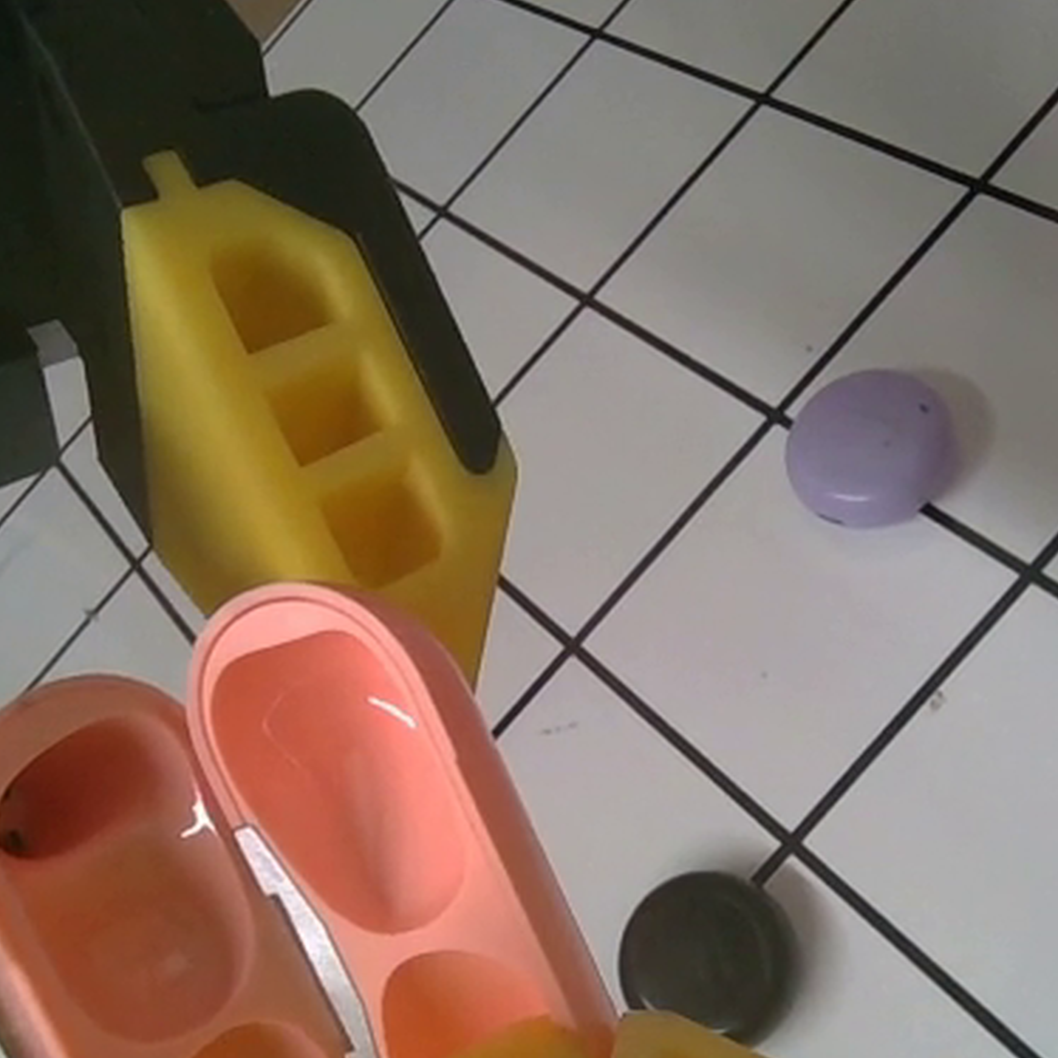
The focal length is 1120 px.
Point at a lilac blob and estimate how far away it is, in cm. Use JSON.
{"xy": [869, 454], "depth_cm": 32.2}
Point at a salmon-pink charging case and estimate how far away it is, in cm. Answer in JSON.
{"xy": [154, 1000], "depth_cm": 10.5}
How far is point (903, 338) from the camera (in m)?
0.354
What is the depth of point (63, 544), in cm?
50.8
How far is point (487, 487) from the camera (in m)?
0.111
